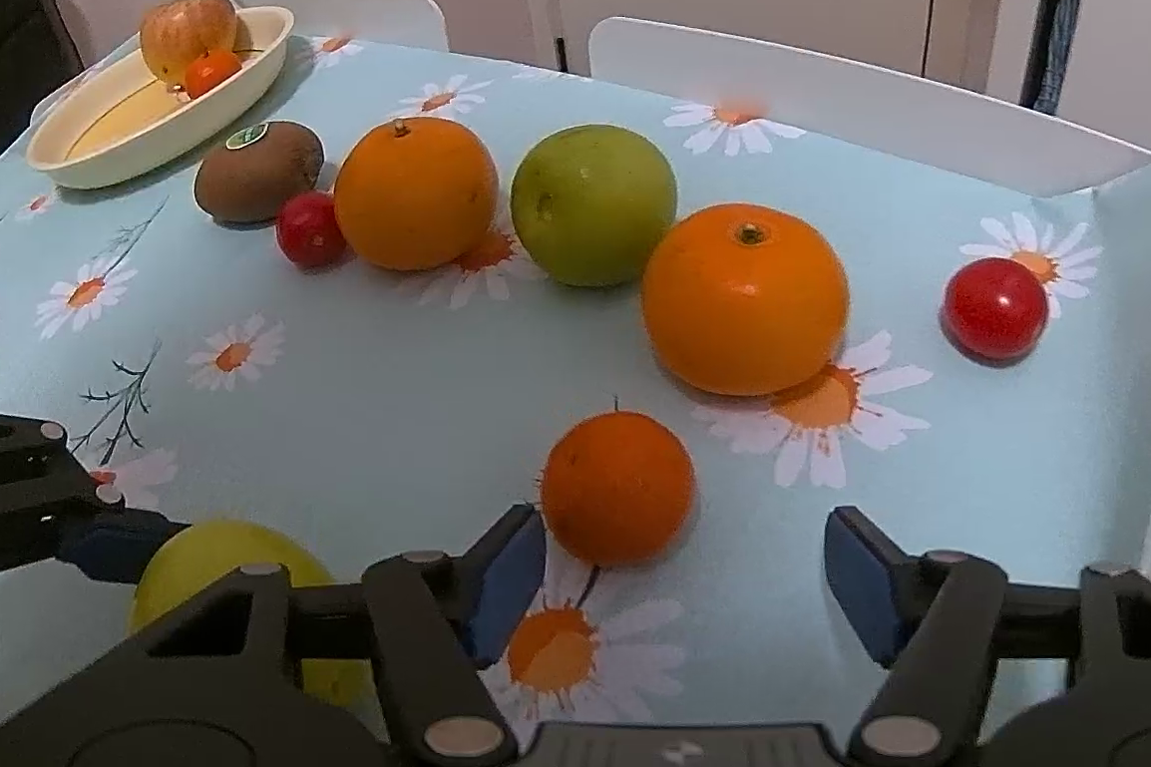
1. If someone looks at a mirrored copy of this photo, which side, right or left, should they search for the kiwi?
Right
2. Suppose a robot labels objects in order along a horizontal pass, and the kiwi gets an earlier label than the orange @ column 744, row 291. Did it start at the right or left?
Left
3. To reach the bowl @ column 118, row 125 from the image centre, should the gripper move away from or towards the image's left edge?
Towards
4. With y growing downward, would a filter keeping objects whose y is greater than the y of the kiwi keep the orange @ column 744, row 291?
Yes
